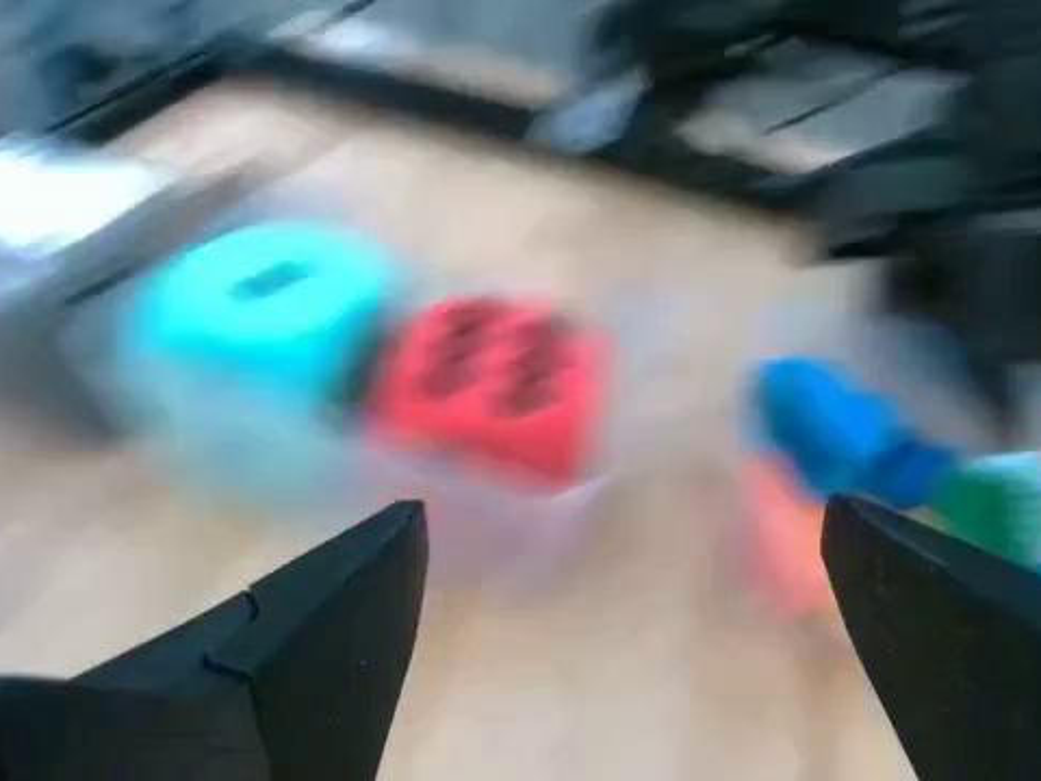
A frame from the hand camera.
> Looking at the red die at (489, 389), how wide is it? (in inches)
Roughly 3.3 inches.
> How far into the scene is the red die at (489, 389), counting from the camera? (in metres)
0.254 metres, roughly.
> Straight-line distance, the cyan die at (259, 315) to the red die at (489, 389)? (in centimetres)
roughly 9.0 centimetres
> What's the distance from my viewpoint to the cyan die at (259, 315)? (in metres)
Depth: 0.258 metres.
